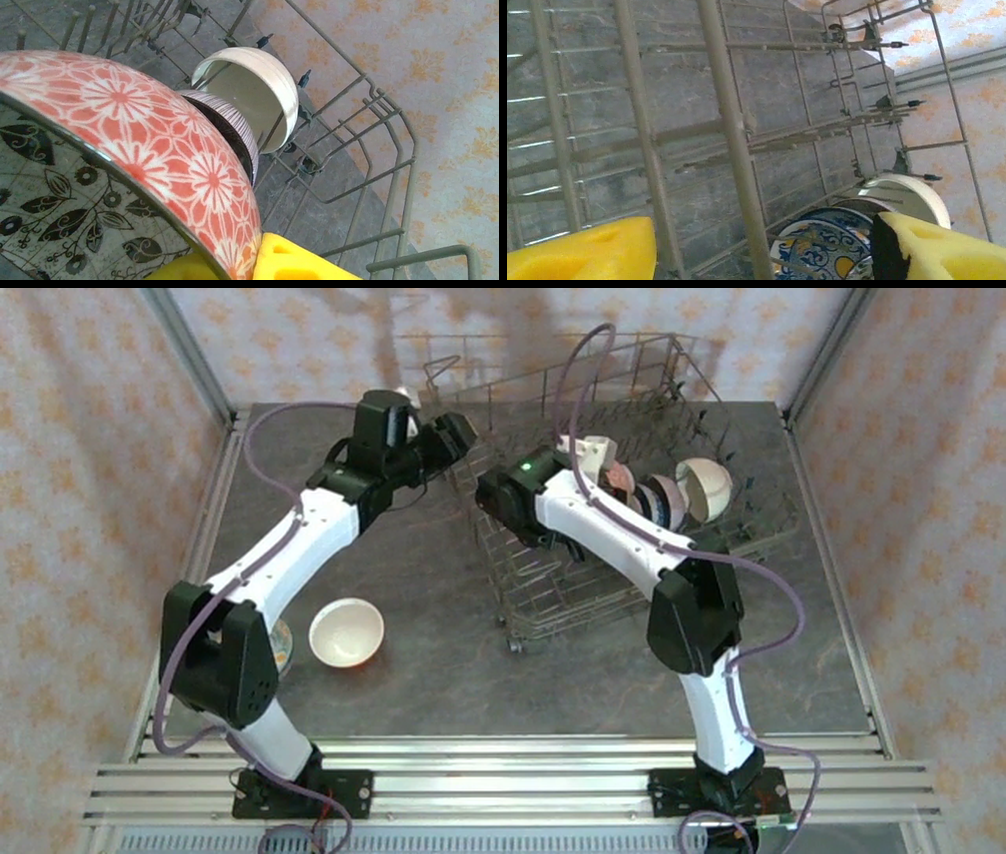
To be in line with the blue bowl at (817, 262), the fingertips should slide 2 inches right.
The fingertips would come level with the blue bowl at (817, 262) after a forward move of 8 inches.
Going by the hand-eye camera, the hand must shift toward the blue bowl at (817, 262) down.
